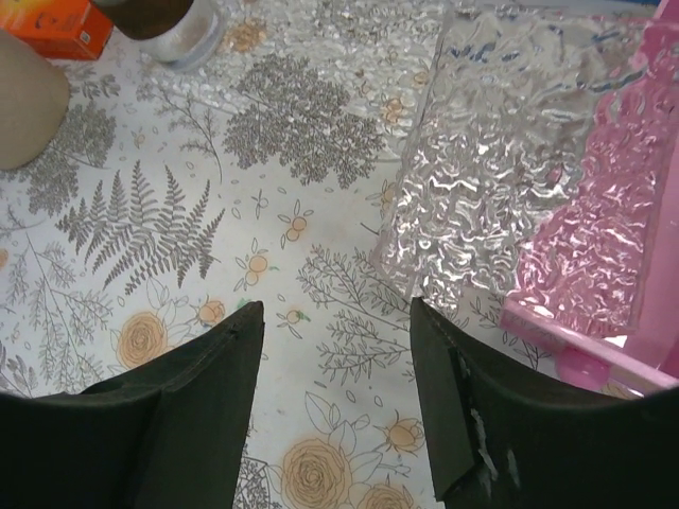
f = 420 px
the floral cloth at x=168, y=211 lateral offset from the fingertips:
Left 12.3 centimeters
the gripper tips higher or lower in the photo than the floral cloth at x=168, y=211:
Lower
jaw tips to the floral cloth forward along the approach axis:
13.8 centimeters
